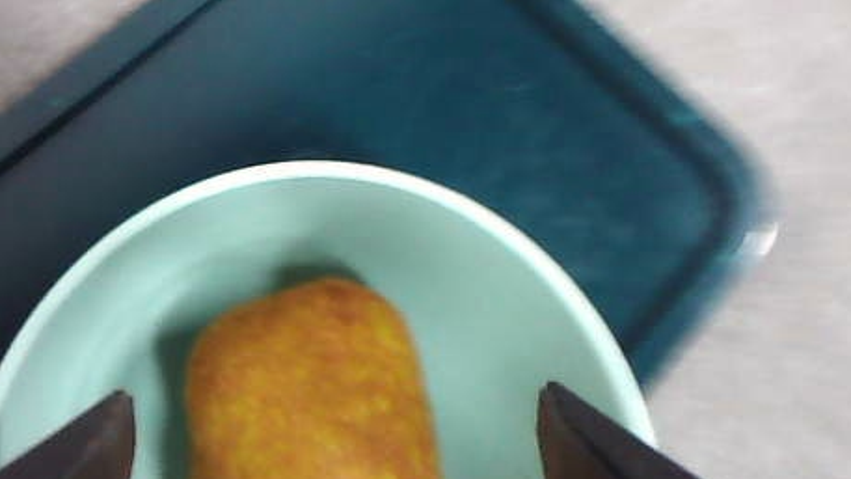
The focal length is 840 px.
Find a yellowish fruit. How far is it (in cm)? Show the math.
Position in the image: (317, 459)
Edge pixels: (189, 462), (438, 462)
Size in the image = 438 - 189 = 249 px
True size ≈ 5.2 cm
Depth = focal length × true size / size in the image = 840 × 5.2 / 249 = 17.5 cm
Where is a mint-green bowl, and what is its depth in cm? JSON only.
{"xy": [513, 301], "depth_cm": 17.7}
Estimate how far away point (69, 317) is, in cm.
15.9
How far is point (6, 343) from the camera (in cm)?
20.1
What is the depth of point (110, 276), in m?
0.16
